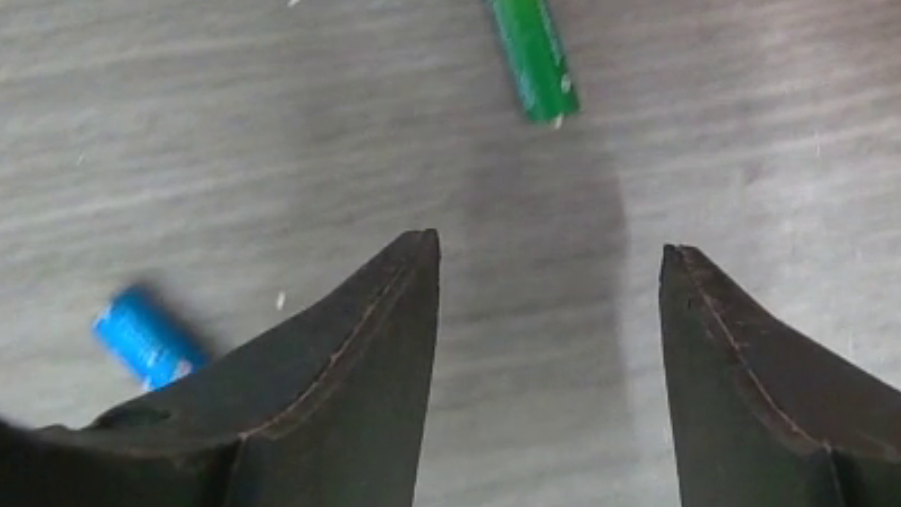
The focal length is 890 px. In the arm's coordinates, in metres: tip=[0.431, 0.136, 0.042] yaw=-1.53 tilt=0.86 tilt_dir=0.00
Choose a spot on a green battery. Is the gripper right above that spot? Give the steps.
Green battery: at (519, 35)
Going straight down, the gripper lands at: (542, 246)
Error right in the image: about -0.004 m
Error up in the image: about 0.040 m
Image right, in the arm's axes = (cos(yaw), sin(yaw)) = (cos(-1.53), sin(-1.53)) = (0.041, -0.999)
Image up, in the arm's axes = (-sin(yaw), cos(yaw)) = (0.999, 0.041)
Move = error right * image right + error up * image up = -0.004 * (0.041, -0.999) + 0.040 * (0.999, 0.041) = (0.040, 0.006) m
Goal = tip + move = (0.431, 0.136) + (0.040, 0.006) = (0.471, 0.142) m
Distance to move = sqrt(0.040^2 + 0.006^2) = 0.040 m
Lined up (within 0.02 m)? 0.040 >= 0.02, so no
